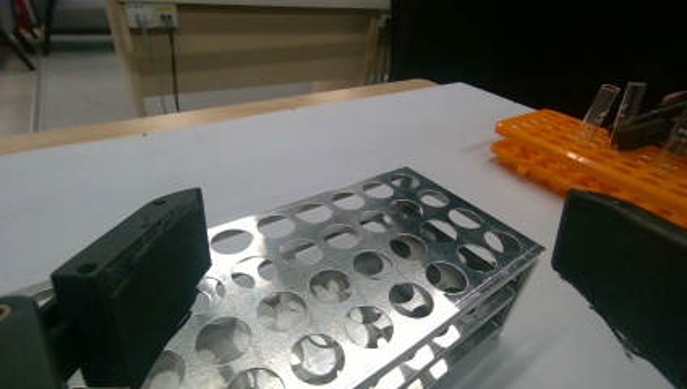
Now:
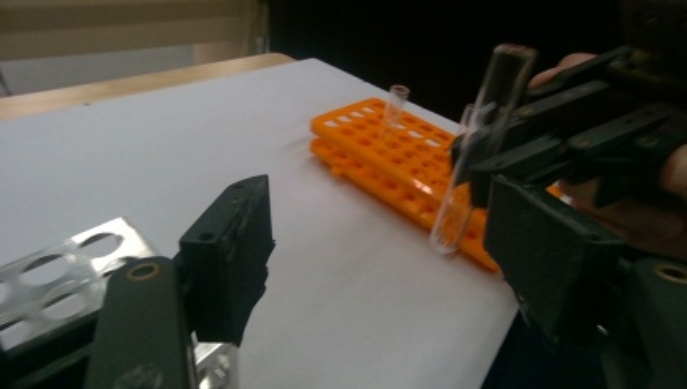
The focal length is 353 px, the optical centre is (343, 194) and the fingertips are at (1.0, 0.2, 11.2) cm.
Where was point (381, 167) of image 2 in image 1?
[580, 163]
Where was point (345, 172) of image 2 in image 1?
[531, 171]
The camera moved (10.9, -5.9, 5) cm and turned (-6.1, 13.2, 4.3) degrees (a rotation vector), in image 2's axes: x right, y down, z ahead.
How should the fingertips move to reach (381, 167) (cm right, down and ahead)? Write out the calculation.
Same point in image 1: (580, 163)
Lens distortion: small
Corrected for the turn = (580, 163) rotated by (6.1, -13.2, -4.3) degrees = (475, 117)
Shift in x = 475 − 381 = 94 px
Pixels from centre = 475 − 343 = 132 px
Depth = (focal length × move right − pixels from centre × move ahead) / shift = (353 × 10.9 − 132 × 5) / 94 = (3847.7 − 660) / 94 = 3187.7 / 94 = 33.9 cm
Right of the camera = (x − centre x) × depth / focal length = (381 − 343) × 33.9 / 353 = 3.6 cm
Down from the camera = (y − centre y) × depth / focal length = (167 − 194) × 33.9 / 353 = -2.6 cm
Offset = (right, down, depth) − fingertips = (3.6, -2.6, 33.9) − (1.0, 0.2, 11.2) = (2.6, -2.8, 22.7) cm
If I closed now, would that point be between the fingertips? no
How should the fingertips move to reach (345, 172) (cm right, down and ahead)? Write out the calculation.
Same point in image 1: (531, 171)
Lens distortion: small
Corrected for the turn = (531, 171) rotated by (6.1, -13.2, -4.3) degrees = (435, 126)
Shift in x = 435 − 345 = 90 px
Pixels from centre = 435 − 343 = 92 px
Depth = (focal length × move right − pixels from centre × move ahead) / shift = (353 × 10.9 − 92 × 5) / 90 = (3847.7 − 460) / 90 = 3387.7 / 90 = 37.6 cm
Right of the camera = (x − centre x) × depth / focal length = (345 − 343) × 37.6 / 353 = 0.2 cm
Down from the camera = (y − centre y) × depth / focal length = (172 − 194) × 37.6 / 353 = -2.3 cm
Offset = (right, down, depth) − fingertips = (0.2, -2.3, 37.6) − (1.0, 0.2, 11.2) = (-0.8, -2.5, 26.4) cm
If I closed now, would that point be between the fingertips? no
